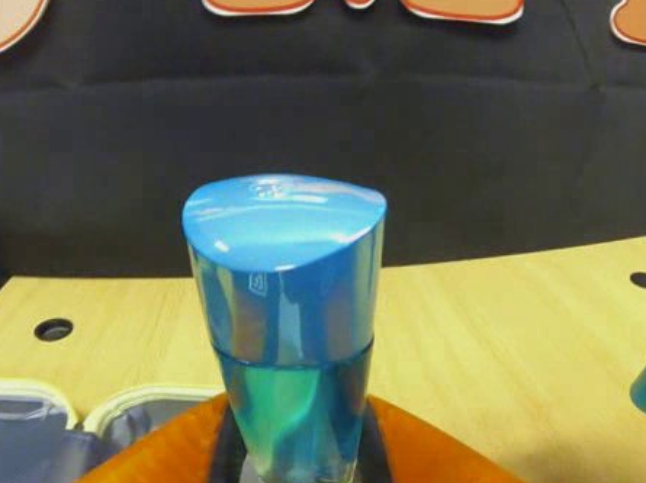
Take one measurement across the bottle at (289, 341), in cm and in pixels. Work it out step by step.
True span ≈ 3.4 cm
Edges: (209, 334), (370, 350)
Span in pixels = √((370 - 209)² + (350 - 334)²) = 162 px
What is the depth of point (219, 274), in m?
0.082
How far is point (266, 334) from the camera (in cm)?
8.6
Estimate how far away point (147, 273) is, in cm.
66.7
